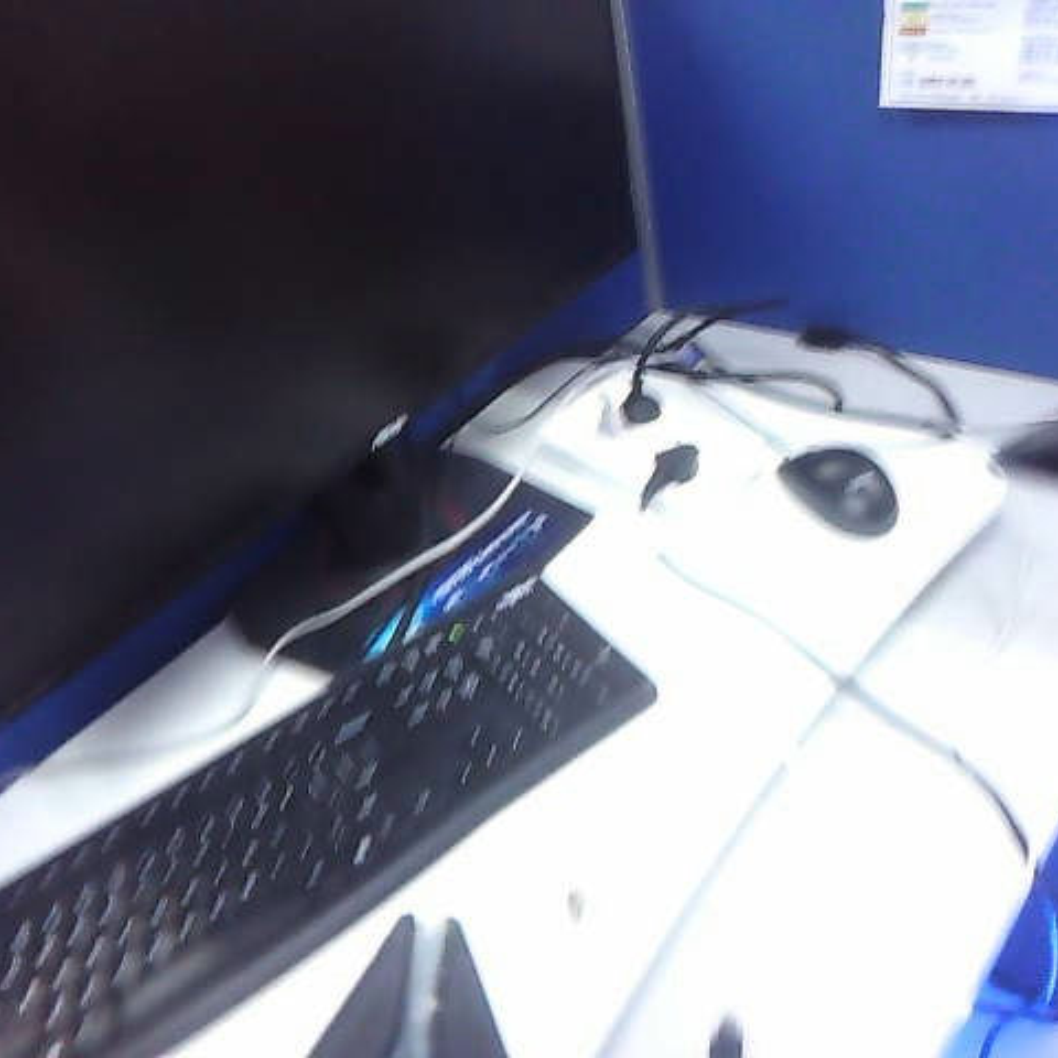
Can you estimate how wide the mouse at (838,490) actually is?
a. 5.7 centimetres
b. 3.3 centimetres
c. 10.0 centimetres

a

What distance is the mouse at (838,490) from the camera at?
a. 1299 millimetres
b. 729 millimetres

b

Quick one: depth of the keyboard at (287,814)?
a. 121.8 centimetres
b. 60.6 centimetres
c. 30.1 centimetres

b

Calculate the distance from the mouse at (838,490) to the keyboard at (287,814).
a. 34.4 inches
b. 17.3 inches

b

